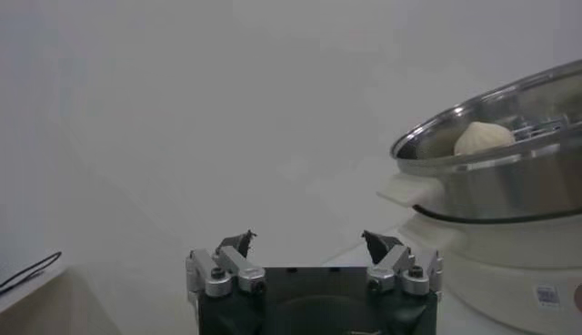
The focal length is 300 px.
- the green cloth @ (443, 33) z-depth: not found
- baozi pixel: (482, 137)
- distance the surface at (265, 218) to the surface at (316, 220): 115 mm
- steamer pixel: (509, 187)
